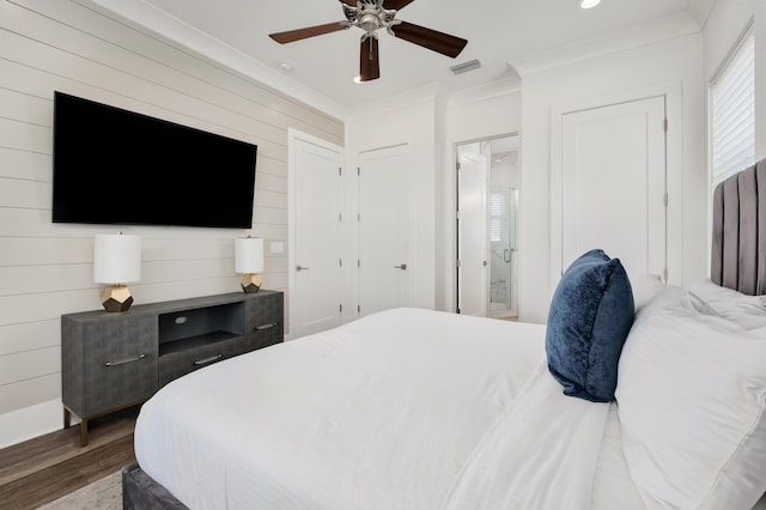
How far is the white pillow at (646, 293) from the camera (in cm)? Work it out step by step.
Endpoints: (634, 309), (665, 283)
True span ≈ 16.8 cm
Span in the image = √((665 - 634)² + (309 - 283)²) = 40 px
Focal length ≈ 360 px
Distance from the camera = focal length · true span / span in the image = 360 · 16.8 / 40 = 151.2 cm
